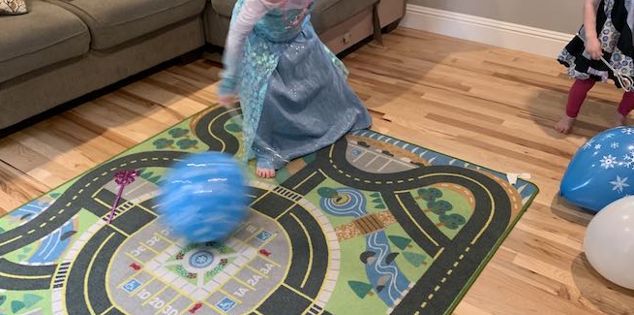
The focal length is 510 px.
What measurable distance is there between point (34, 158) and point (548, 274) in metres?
2.06

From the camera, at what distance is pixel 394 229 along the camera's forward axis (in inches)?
70.3

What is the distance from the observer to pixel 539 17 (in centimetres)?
304

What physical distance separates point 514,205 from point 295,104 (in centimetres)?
96

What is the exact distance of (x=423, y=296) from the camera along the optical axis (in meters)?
1.54

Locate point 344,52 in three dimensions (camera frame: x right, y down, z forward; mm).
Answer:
(168, -645, 3157)

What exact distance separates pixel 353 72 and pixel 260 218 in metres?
1.37

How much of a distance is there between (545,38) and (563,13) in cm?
17

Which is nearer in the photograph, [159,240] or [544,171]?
[159,240]

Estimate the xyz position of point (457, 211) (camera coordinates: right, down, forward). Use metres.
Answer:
(0.51, 0.20, 1.86)

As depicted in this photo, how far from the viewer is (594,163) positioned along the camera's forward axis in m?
1.73

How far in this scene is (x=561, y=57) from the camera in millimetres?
2265

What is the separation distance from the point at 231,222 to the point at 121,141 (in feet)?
3.03

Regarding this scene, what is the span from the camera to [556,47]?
3034mm

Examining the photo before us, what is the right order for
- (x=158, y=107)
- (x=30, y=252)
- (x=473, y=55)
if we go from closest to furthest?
(x=30, y=252) → (x=158, y=107) → (x=473, y=55)

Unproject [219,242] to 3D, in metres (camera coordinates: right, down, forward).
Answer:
(-0.33, 0.29, 1.73)

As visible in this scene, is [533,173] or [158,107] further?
[158,107]

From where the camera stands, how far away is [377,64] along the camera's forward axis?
3037 mm

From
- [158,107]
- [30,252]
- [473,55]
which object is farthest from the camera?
[473,55]

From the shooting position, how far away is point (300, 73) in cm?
215

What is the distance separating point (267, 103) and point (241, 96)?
0.13 m

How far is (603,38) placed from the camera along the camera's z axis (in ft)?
6.89

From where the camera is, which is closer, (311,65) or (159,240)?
(159,240)
